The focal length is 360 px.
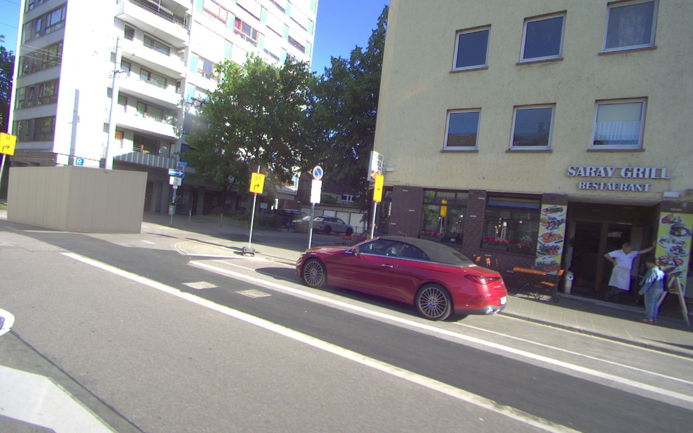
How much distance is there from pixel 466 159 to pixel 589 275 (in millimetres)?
6824

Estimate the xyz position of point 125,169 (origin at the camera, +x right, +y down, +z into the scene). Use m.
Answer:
(-19.04, -4.65, 30.43)

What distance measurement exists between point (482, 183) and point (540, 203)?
1940mm

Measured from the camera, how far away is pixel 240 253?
1263 cm

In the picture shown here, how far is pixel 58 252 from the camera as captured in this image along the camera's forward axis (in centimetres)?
855

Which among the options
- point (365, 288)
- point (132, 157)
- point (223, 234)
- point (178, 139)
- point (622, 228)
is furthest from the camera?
point (178, 139)

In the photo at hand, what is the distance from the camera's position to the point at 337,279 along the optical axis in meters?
7.84

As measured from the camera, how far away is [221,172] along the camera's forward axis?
87.1ft

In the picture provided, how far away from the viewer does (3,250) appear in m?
8.00

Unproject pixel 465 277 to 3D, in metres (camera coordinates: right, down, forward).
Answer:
(2.12, 0.90, 6.44)

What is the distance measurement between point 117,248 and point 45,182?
3284 cm

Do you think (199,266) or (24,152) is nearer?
(199,266)

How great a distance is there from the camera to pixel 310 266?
27.0 ft

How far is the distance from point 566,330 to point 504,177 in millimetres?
5481

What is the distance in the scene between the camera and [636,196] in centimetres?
964

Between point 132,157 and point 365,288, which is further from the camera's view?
point 132,157

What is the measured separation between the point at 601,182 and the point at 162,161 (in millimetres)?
31398

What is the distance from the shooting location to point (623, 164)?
986cm

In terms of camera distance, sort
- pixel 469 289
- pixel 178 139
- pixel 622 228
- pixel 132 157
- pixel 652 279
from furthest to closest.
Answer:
pixel 178 139, pixel 132 157, pixel 622 228, pixel 652 279, pixel 469 289

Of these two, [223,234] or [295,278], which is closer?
[295,278]

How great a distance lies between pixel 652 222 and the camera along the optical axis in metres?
10.6

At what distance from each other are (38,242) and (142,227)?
29.7 feet

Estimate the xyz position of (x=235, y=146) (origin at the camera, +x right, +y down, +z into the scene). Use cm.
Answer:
(-797, -543, 2512)
